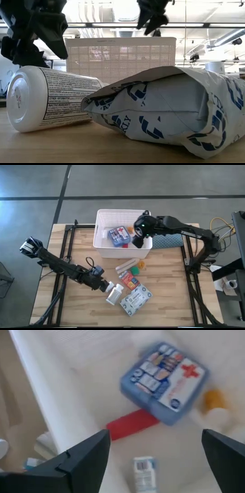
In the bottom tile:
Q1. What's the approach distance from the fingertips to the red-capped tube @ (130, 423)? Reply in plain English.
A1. 22.5 centimeters.

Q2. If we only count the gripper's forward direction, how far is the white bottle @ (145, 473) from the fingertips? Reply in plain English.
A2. 14.8 centimeters or so.

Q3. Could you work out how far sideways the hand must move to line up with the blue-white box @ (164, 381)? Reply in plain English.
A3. It's 2.8 centimeters right.

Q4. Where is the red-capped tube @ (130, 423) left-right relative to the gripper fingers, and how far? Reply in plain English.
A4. My estimate is 4.2 centimeters left.

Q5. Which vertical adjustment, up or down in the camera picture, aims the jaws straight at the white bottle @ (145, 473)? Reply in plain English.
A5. Move the hand down.

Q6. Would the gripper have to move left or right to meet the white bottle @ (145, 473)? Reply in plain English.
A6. Left, no doubt.

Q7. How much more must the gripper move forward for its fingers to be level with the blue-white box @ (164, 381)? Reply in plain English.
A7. 23.9 centimeters along the approach axis.

